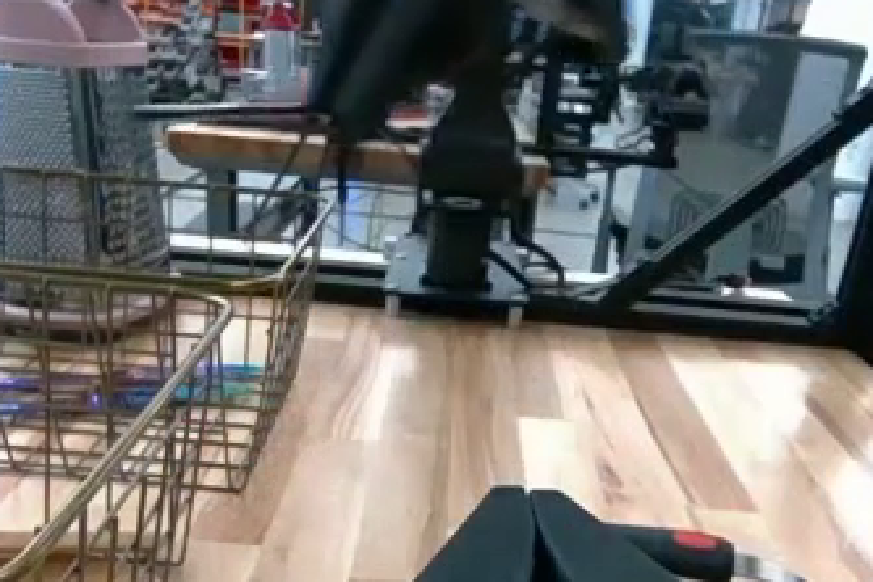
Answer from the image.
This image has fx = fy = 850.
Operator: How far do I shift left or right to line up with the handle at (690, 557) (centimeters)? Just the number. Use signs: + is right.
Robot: +9
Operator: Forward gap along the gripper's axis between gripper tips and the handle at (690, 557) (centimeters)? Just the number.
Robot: 23
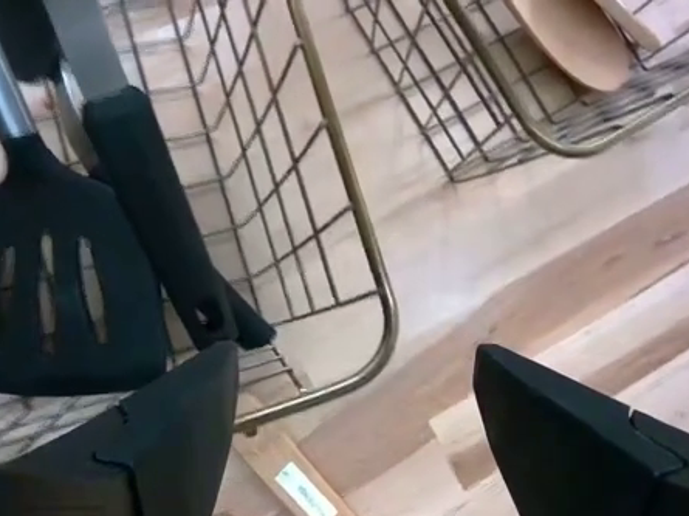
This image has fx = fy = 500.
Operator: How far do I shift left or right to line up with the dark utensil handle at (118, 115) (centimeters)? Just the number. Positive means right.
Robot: -8
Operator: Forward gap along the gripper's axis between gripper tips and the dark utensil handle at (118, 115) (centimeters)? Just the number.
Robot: 10
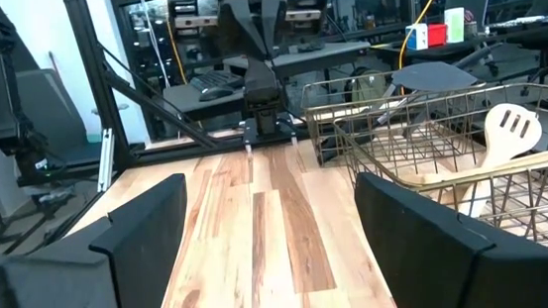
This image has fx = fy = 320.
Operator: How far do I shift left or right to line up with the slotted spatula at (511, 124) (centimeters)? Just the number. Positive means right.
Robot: +33
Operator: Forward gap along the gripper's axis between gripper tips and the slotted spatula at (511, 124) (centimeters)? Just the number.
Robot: 29
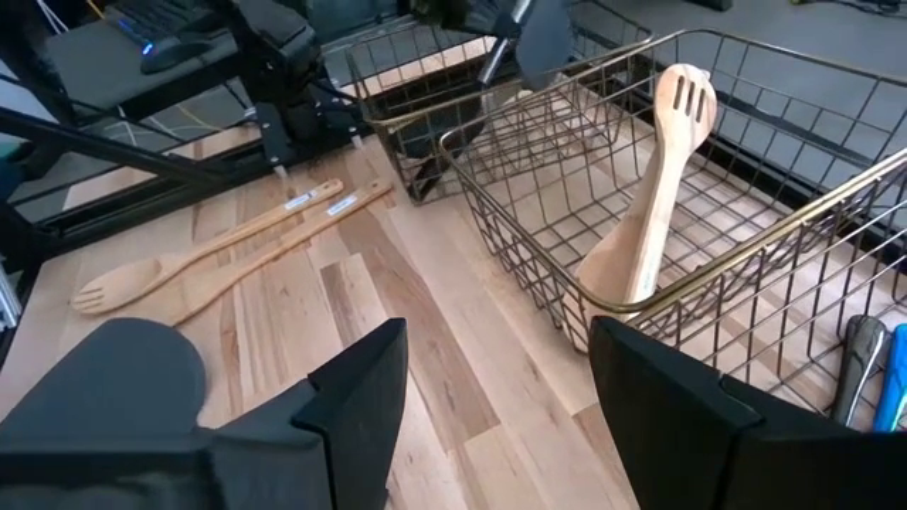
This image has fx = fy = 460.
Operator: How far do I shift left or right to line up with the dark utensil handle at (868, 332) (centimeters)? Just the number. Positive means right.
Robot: +26
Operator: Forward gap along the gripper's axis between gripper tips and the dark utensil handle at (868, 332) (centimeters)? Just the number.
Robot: 17
